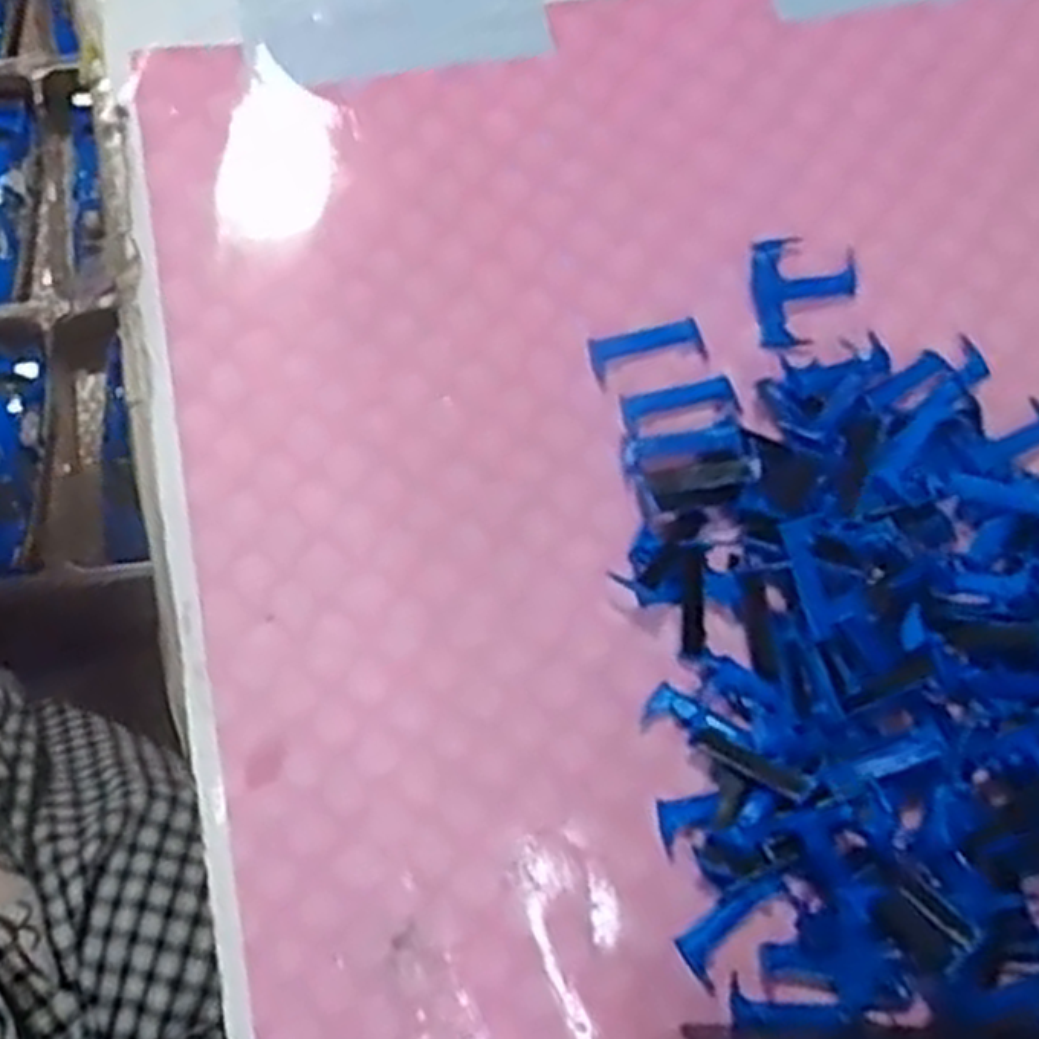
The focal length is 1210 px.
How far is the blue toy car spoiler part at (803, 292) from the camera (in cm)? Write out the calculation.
Edge pixels: (783, 238), (783, 352)
Actual size ≈ 3.8 cm
Size in pixels = 352 - 238 = 114 px
Distance from the camera = focal length * actual size / size in pixels = 1210 * 3.8 / 114 = 40.3 cm
